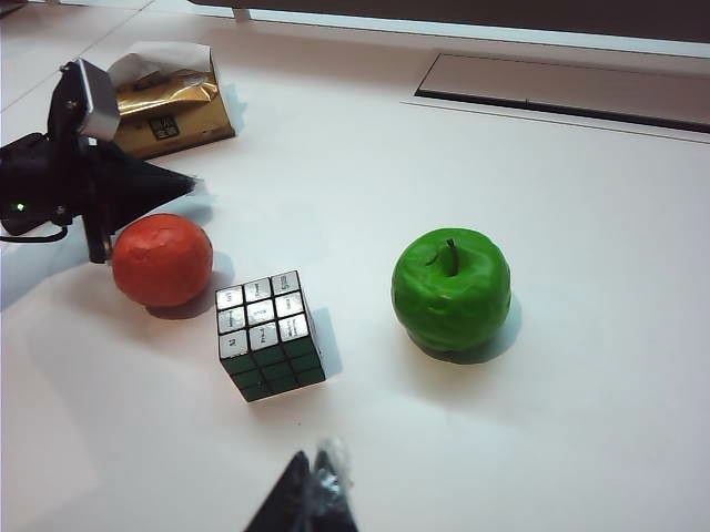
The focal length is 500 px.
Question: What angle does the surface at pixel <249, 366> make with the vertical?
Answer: Roughly 2°.

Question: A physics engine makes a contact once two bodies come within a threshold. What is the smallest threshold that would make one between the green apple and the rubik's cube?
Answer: Roughly 5 centimeters.

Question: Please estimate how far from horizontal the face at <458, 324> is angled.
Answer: Roughly 76°.

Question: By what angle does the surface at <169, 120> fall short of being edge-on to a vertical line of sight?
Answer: Roughly 2°.

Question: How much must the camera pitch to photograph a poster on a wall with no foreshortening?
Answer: Roughly 50°.

